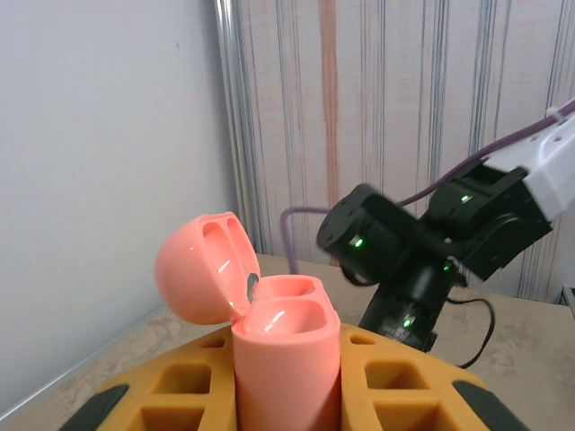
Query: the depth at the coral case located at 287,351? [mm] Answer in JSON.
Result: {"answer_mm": 59}
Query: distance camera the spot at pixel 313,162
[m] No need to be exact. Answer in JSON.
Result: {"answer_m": 0.86}
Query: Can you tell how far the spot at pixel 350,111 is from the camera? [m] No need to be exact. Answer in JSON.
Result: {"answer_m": 0.78}
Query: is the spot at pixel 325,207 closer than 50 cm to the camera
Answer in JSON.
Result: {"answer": false}
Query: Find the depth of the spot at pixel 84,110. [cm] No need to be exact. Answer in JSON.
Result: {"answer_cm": 62}
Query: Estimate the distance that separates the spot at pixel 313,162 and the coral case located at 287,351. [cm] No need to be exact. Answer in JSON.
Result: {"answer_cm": 82}
